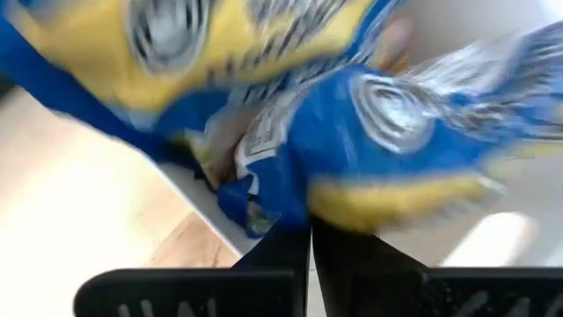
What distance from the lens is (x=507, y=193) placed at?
7.77 inches

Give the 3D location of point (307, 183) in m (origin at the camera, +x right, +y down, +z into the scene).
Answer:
(0.007, 0.006, 0.082)

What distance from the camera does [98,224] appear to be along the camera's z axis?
0.143 metres

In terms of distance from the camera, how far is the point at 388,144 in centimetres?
7.7

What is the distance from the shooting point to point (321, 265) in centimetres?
8.5

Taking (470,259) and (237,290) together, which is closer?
(237,290)

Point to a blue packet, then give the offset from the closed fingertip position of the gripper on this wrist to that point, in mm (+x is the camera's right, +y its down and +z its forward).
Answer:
(387, 150), offset (18, -22, -33)

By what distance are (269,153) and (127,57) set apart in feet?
0.141

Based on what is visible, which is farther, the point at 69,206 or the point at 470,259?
the point at 470,259

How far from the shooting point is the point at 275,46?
0.076 meters

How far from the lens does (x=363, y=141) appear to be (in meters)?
0.076

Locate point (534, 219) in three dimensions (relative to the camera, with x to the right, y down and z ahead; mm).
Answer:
(182, 43, 205)

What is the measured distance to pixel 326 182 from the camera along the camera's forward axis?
7.8 centimetres

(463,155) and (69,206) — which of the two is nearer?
(463,155)

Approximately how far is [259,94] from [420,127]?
47mm

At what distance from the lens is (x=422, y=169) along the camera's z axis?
0.251 ft

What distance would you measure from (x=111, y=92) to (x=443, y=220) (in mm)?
198

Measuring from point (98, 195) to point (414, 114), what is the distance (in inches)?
5.82
